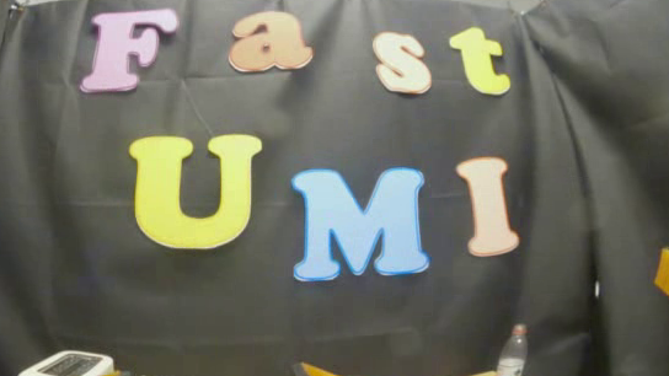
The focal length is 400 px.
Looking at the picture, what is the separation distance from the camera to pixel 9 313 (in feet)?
2.425

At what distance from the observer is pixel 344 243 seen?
1.028 meters

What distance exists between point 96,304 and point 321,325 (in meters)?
0.592

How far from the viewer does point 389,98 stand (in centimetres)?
117.0

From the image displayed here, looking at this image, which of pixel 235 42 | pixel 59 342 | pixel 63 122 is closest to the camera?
pixel 59 342

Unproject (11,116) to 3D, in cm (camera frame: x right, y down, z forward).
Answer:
(-93.1, -24.6, 85.0)

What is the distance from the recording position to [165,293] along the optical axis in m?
0.891

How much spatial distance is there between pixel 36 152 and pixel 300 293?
2.830 feet

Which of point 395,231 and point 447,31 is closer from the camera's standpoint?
point 395,231

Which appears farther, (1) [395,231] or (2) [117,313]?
(1) [395,231]

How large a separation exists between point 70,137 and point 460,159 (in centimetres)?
115.3

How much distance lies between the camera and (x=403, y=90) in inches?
47.11

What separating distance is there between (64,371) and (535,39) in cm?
187.6

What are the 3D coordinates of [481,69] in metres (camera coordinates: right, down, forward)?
(0.557, -0.461, 1.300)

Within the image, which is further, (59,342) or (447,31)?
(447,31)

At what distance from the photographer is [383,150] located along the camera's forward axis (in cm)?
111.7

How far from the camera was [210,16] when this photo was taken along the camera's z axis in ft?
3.713

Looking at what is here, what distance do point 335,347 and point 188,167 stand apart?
67.1cm

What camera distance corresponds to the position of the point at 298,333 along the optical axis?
0.960 meters

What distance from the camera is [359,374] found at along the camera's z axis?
975 mm

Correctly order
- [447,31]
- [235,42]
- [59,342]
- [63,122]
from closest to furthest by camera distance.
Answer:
[59,342]
[63,122]
[235,42]
[447,31]

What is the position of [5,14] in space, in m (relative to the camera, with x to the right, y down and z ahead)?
(-1.144, -0.751, 0.925)

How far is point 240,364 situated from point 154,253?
1.321 feet
